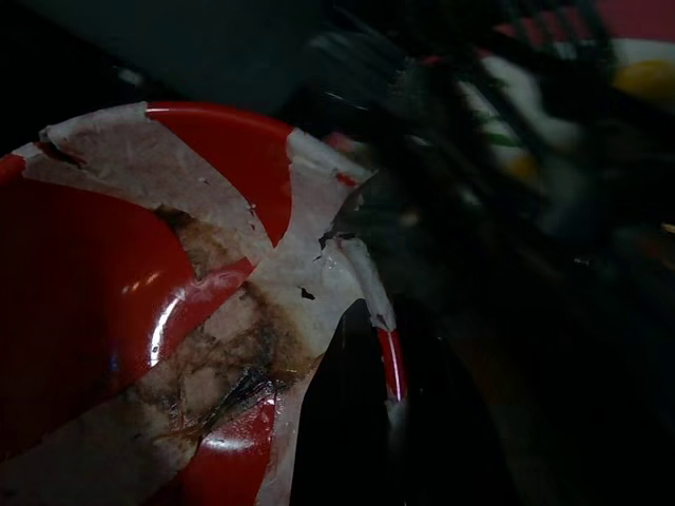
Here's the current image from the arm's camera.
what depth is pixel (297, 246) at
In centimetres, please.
12.4 centimetres

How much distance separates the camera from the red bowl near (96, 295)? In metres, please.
0.128 metres

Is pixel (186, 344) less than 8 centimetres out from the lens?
no

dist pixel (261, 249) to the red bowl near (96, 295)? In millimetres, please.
51 millimetres

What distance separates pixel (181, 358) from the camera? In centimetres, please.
13.7 centimetres

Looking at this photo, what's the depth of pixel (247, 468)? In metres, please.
0.129 metres

